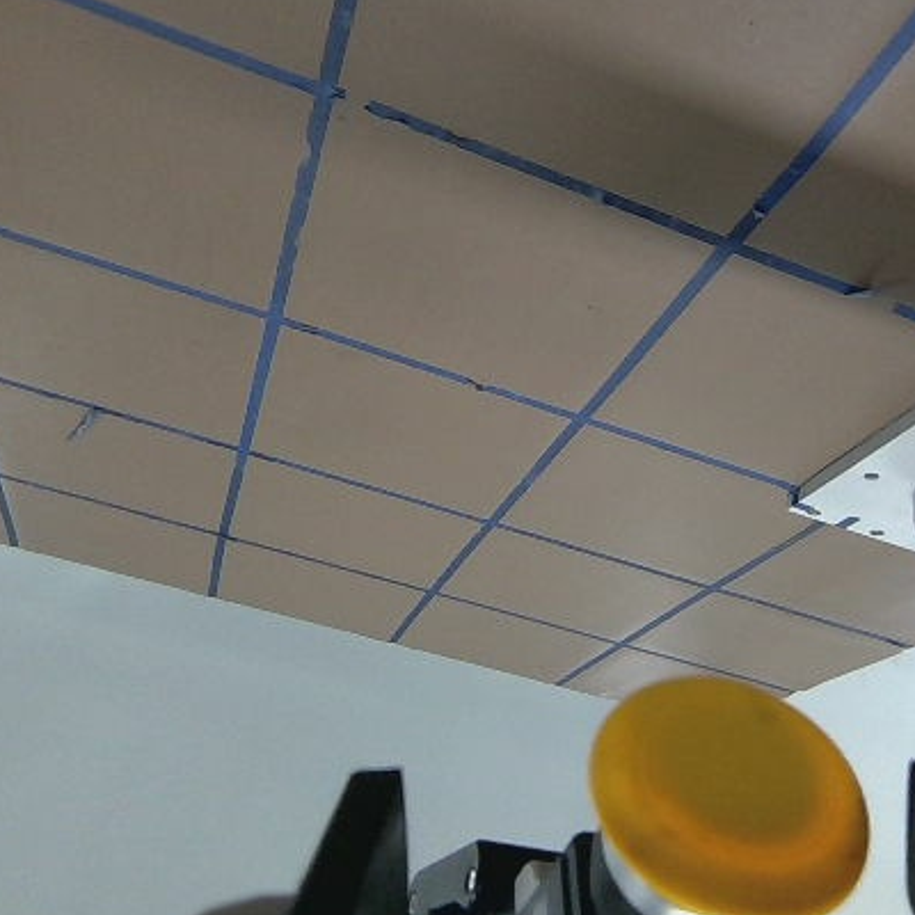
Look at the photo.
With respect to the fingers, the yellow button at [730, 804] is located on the right.
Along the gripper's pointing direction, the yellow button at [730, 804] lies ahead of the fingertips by 6 cm.
